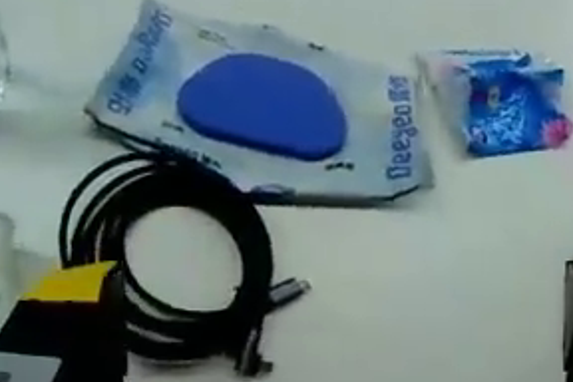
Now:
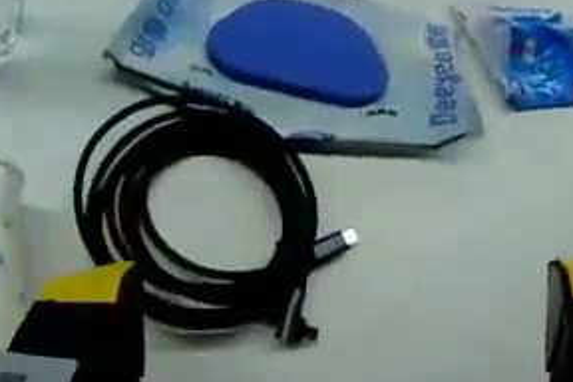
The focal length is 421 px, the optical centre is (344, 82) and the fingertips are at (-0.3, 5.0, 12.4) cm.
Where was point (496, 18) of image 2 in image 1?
[457, 68]
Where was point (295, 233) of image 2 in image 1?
[253, 280]
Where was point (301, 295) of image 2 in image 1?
[257, 334]
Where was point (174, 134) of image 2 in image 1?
[147, 186]
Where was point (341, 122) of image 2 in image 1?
[300, 176]
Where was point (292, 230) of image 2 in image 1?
[250, 276]
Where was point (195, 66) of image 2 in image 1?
[167, 123]
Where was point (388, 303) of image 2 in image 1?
[342, 341]
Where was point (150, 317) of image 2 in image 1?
[126, 349]
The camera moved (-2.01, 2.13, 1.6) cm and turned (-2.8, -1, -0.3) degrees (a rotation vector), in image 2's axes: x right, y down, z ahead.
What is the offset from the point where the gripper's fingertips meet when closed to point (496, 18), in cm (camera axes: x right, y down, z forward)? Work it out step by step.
Same point in image 1: (457, 68)
Lens distortion: too large to triangulate
Depth ~ 29.7 cm
Right of the camera ~ 11.3 cm
Down from the camera ~ -4.7 cm
From the fingertips = (right, down, depth) - fingertips = (11.3, -4.7, 29.7) - (-0.3, 5.0, 12.4) = (11.6, -9.7, 17.3) cm
Would closing now pinch that exact spot? no
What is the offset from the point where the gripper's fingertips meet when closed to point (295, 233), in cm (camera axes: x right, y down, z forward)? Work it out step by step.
Same point in image 1: (253, 280)
Lens distortion: too large to triangulate
Depth ~ 17.6 cm
Right of the camera ~ -2.2 cm
Down from the camera ~ 6.6 cm
From the fingertips = (right, down, depth) - fingertips = (-2.2, 6.6, 17.6) - (-0.3, 5.0, 12.4) = (-1.9, 1.6, 5.2) cm
Would closing now pinch that exact spot? no
